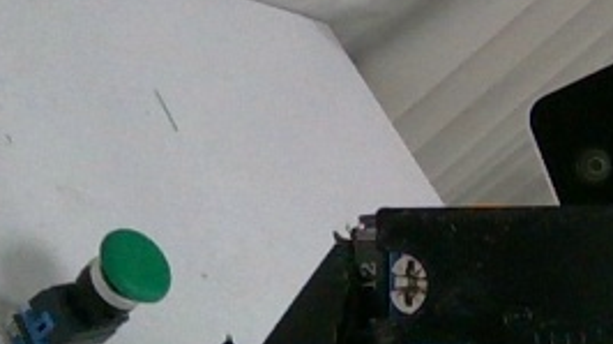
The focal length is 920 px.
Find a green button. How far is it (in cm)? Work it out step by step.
Location: (134, 266)
Opposite edges: (134, 232), (134, 301)
Span in pixels = 301 - 232 = 69 px
Real span ~ 3.2 cm
Depth = focal length * real span / span in pixels = 920 * 3.2 / 69 = 42.7 cm
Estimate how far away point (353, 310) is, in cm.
8.4
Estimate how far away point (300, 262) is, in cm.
67.7
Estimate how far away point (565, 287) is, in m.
0.081
